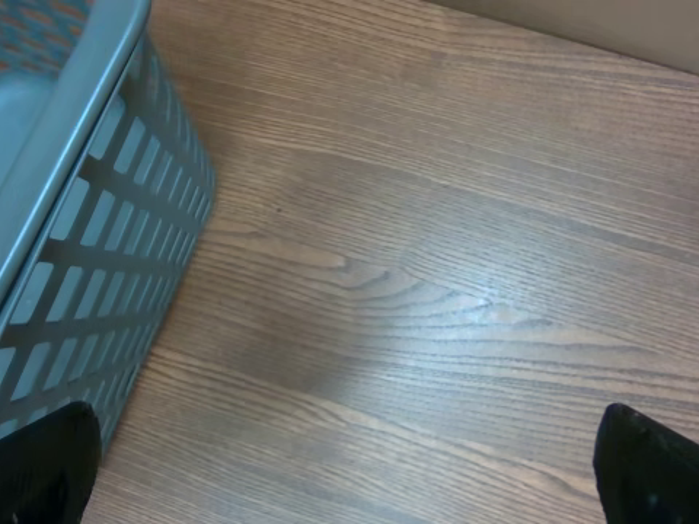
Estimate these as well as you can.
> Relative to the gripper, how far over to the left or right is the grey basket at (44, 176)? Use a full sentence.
The TCP must translate sideways to align with the grey basket, by 0.094m left.
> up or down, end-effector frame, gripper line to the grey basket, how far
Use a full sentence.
In the gripper's frame, the grey basket sits relative to its pointing line, up or down, at 0.031m up.
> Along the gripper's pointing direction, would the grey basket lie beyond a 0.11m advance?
no
